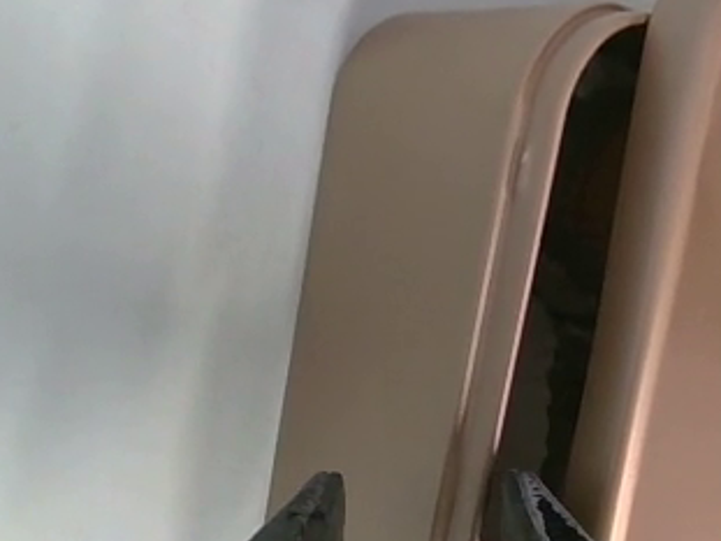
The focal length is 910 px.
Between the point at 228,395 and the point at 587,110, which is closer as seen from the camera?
the point at 587,110

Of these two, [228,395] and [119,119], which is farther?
[228,395]

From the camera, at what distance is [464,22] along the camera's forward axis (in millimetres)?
165

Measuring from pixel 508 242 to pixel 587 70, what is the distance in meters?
0.032

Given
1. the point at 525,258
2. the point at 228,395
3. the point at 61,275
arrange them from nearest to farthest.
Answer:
the point at 525,258
the point at 61,275
the point at 228,395

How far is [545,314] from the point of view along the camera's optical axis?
0.156 metres

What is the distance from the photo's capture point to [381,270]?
0.543ft

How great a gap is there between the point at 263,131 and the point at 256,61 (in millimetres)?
13

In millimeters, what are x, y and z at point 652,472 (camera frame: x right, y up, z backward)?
(50, -34, -150)

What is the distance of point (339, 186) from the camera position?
0.181 metres

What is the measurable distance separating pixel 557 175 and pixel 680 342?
36 millimetres

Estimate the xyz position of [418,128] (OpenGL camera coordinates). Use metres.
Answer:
(0.010, 0.024, -0.162)

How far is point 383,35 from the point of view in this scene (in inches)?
7.14

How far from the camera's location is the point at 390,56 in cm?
17.4

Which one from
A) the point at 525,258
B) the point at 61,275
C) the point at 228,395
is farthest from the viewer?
the point at 228,395

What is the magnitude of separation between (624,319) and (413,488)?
0.148 feet

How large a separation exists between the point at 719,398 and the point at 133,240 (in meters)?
0.110

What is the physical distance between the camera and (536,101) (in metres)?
0.144

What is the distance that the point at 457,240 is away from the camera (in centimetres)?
14.9

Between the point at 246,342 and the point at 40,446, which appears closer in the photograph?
the point at 40,446

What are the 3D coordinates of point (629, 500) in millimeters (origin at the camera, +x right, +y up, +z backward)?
(45, -39, -147)

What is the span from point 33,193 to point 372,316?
0.199 feet

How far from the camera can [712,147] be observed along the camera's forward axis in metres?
0.147
